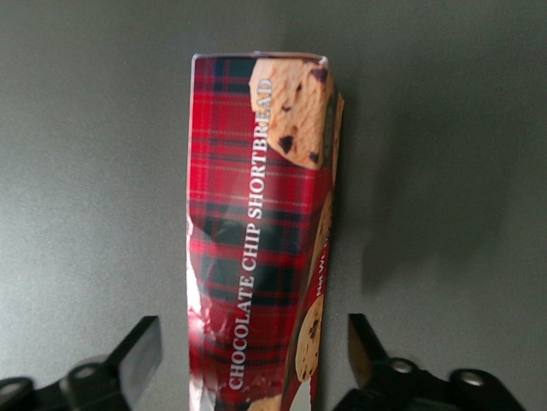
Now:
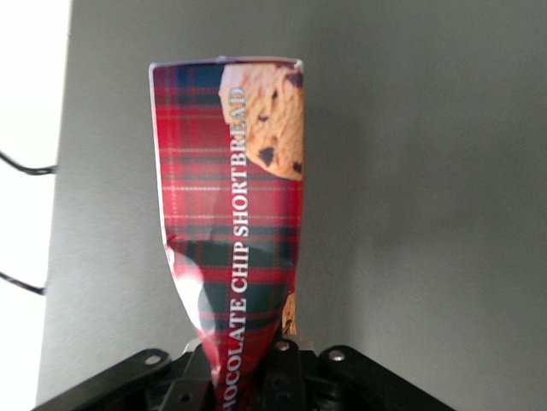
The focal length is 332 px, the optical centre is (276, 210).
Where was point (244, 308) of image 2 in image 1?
moved
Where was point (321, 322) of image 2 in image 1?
hidden
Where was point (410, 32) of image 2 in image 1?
out of view
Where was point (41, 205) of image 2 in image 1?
out of view
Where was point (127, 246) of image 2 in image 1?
[73, 245]
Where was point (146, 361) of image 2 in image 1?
on the gripper
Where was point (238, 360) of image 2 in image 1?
on the gripper
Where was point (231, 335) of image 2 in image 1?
moved
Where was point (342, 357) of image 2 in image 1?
on the gripper
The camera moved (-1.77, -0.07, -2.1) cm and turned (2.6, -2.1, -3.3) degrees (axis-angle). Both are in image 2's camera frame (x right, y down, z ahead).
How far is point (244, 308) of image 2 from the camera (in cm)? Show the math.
Match in image 1: it moved, so can't triangulate
Depth: about 8.8 cm
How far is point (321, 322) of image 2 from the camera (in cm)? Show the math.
Match in image 1: hidden, so can't triangulate
Depth: about 20.3 cm
